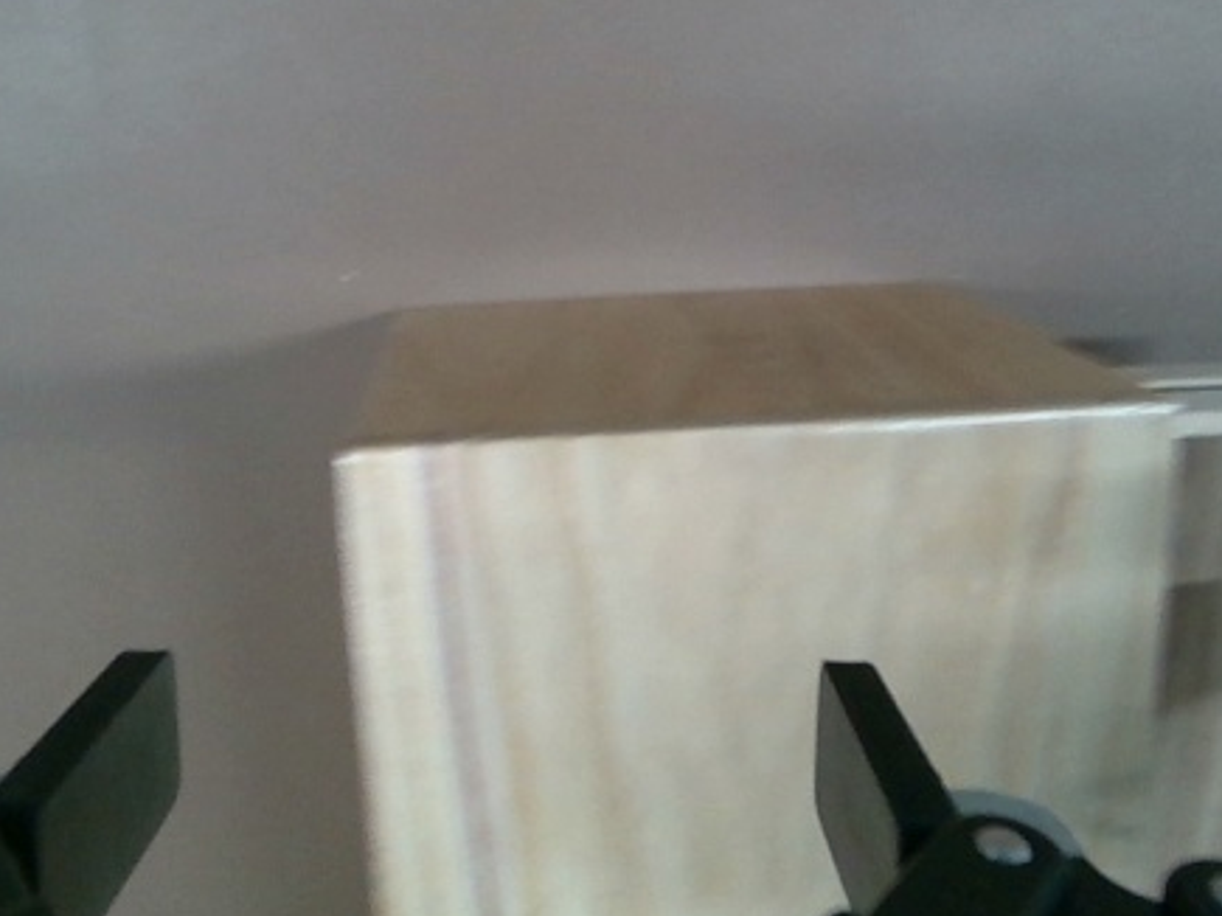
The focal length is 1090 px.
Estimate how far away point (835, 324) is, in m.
0.462
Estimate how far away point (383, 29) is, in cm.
50.1
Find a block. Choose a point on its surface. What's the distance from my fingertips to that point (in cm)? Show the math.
Where the fingertips would meet: pixel (499, 724), depth ≈ 16.4 cm
Block: pixel (625, 509), depth ≈ 33.2 cm
Ahead = object depth - fingertip depth = 33.2 - 16.4 = 16.8 cm
Right of the fingertips ≈ 2.8 cm
Down from the fingertips ≈ -0.2 cm
Straight-line distance = √(ahead² + right² + down²) = √(16.8² + 2.8² + (-0.2)²) = 17.0 cm
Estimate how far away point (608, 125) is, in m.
0.515
